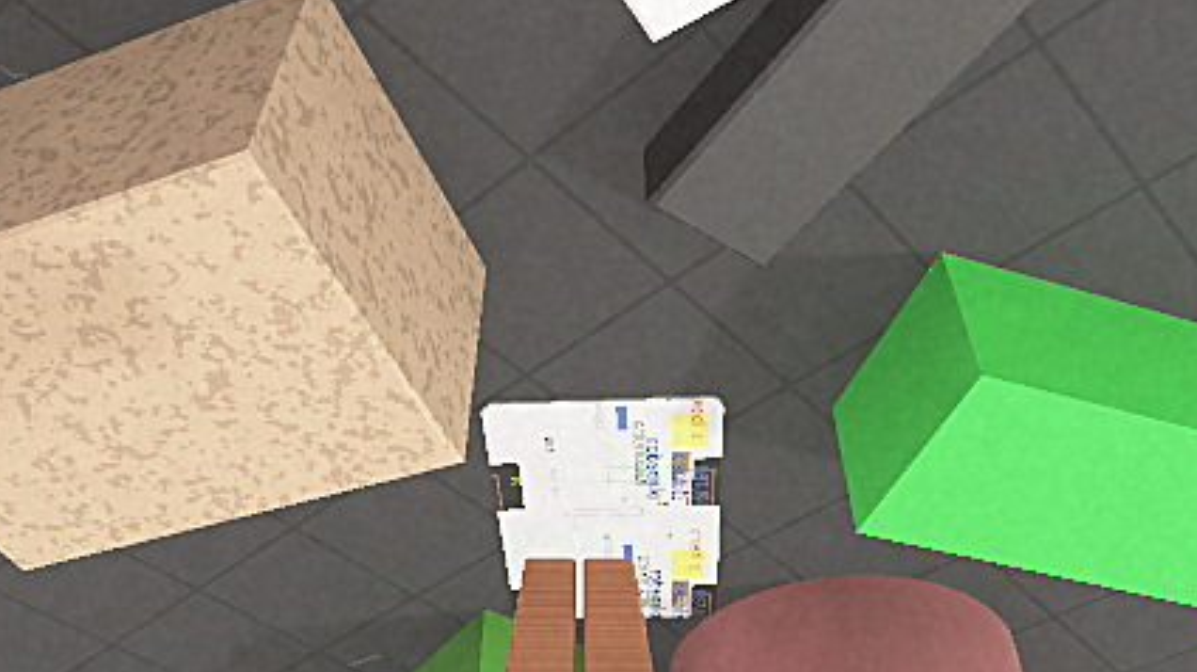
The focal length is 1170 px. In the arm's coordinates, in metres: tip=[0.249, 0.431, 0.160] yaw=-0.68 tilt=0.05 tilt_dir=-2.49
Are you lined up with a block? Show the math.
Block: at (839, 69)
Where the gripper would land: (587, 110)
Error right in the picture: about 0.039 m
Error up in the picture: about 0.020 m
Picture right, in the arm's axes = (cos(yaw), sin(yaw)) = (cos(-0.68), sin(-0.68)) = (0.778, -0.629)
Picture up, in the arm's axes = (-sin(yaw), cos(yaw)) = (0.629, 0.778)
Move = error right * picture right + error up * picture up = 0.039 * (0.778, -0.629) + 0.020 * (0.629, 0.778) = (0.043, -0.009) m
Target = tip + move = (0.249, 0.431) + (0.043, -0.009) = (0.292, 0.422) m
Distance to move = sqrt(0.043^2 + (-0.009)^2) = 0.044 m
Lined up (within 0.02 m)? 0.044 >= 0.02, so no
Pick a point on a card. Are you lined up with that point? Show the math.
Card: at (614, 492)
Where the gripper would land: (587, 110)
Error right in the picture: about 0.008 m
Error up in the picture: about -0.108 m
Picture right, in the arm's axes = (cos(yaw), sin(yaw)) = (cos(-0.68), sin(-0.68)) = (0.778, -0.629)
Picture up, in the arm's axes = (-sin(yaw), cos(yaw)) = (0.629, 0.778)
Move = error right * picture right + error up * picture up = 0.008 * (0.778, -0.629) + (-0.108) * (0.629, 0.778) = (-0.062, -0.089) m
Target = tip + move = (0.249, 0.431) + (-0.062, -0.089) = (0.187, 0.342) m
Distance to move = sqrt((-0.062)^2 + (-0.089)^2) = 0.108 m
Lined up (within 0.02 m)? 0.108 >= 0.02, so no
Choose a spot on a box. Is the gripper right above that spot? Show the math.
Box: at (142, 289)
Where the gripper would land: (587, 110)
Error right in the picture: about -0.064 m
Error up in the picture: about 0.001 m
Picture right, in the arm's axes = (cos(yaw), sin(yaw)) = (cos(-0.68), sin(-0.68)) = (0.778, -0.629)
Picture up, in the arm's axes = (-sin(yaw), cos(yaw)) = (0.629, 0.778)
Move = error right * picture right + error up * picture up = -0.064 * (0.778, -0.629) + 0.001 * (0.629, 0.778) = (-0.049, 0.041) m
Target = tip + move = (0.249, 0.431) + (-0.049, 0.041) = (0.200, 0.472) m
Distance to move = sqrt((-0.049)^2 + 0.041^2) = 0.064 m
Lined up (within 0.02 m)? 0.064 >= 0.02, so no
